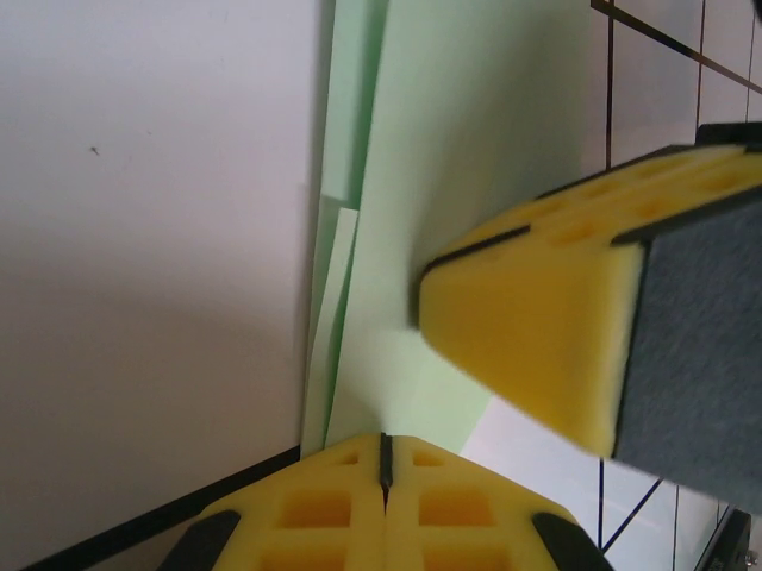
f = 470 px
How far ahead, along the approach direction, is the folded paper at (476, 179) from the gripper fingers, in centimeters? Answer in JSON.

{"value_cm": 4.2}

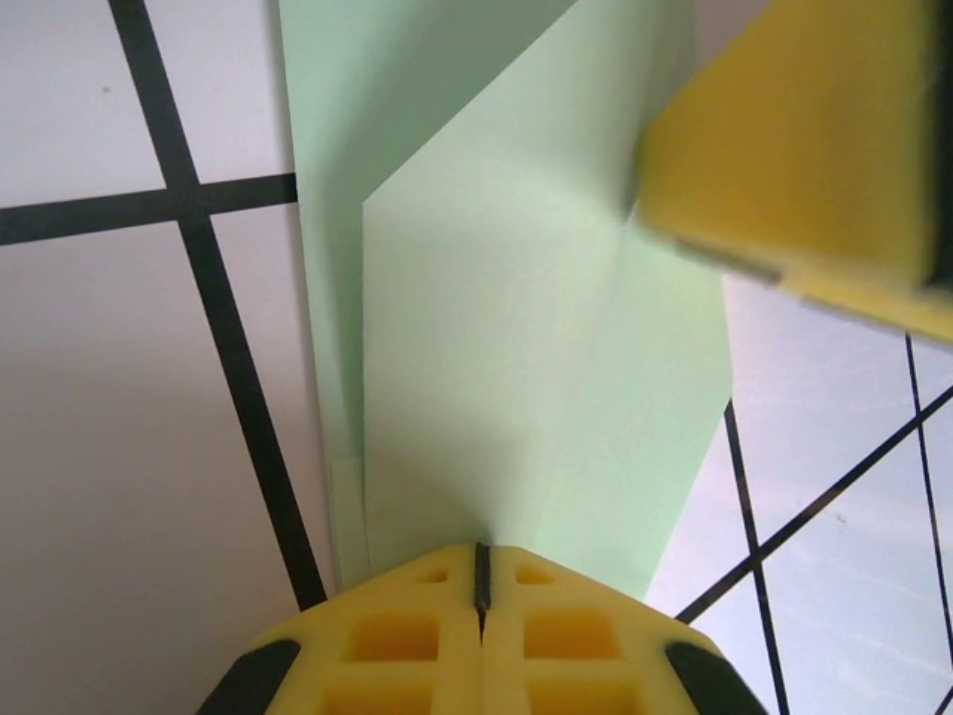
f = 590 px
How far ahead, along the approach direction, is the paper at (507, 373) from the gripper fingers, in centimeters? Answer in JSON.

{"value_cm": 1.8}

